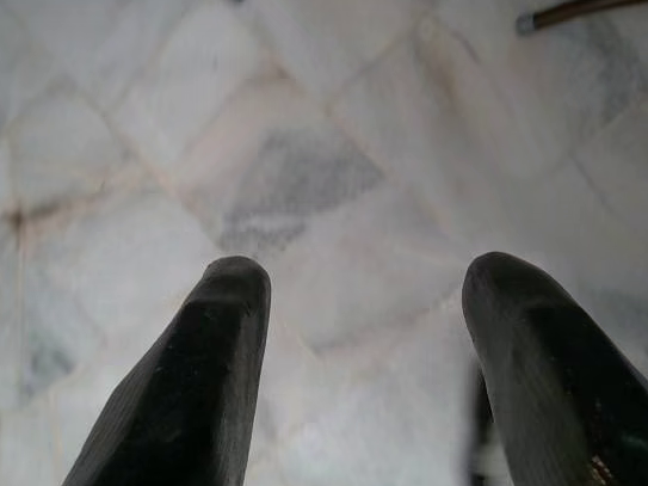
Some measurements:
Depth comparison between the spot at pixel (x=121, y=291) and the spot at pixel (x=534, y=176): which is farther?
spot at pixel (x=121, y=291)
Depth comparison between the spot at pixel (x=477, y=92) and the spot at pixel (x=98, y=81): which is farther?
spot at pixel (x=98, y=81)
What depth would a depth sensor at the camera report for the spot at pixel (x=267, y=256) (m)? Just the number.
0.718
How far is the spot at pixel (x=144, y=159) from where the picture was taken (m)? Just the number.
0.780
